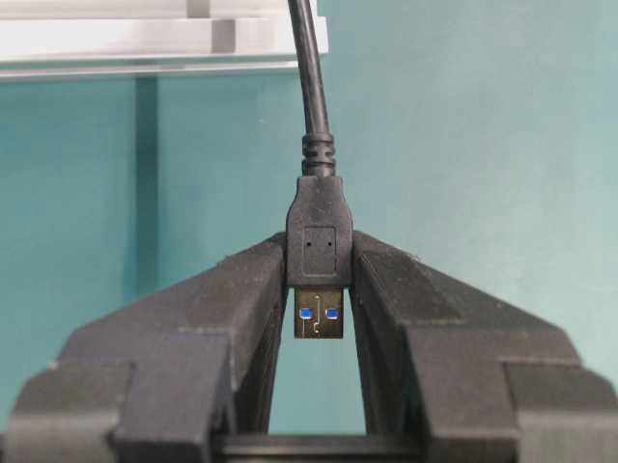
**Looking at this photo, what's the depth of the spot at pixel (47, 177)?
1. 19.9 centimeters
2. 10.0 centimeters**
1.

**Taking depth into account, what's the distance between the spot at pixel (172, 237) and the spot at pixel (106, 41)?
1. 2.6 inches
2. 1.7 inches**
1.

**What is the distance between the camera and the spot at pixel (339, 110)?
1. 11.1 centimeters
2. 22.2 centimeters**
2.

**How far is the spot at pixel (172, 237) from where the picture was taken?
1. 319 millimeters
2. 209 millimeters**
2.

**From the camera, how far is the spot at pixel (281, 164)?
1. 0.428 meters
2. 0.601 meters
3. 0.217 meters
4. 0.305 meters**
3.

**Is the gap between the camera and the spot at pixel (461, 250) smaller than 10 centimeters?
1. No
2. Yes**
1.

